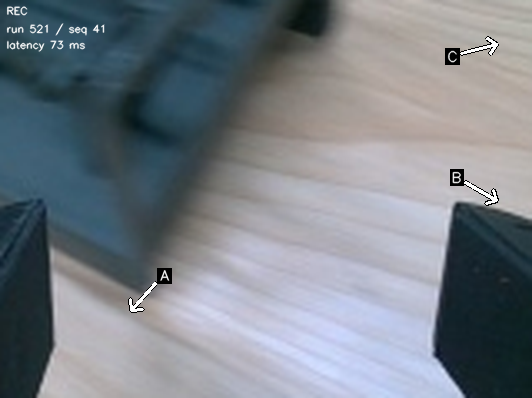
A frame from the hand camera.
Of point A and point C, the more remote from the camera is point C.
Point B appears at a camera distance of 17.3 cm.
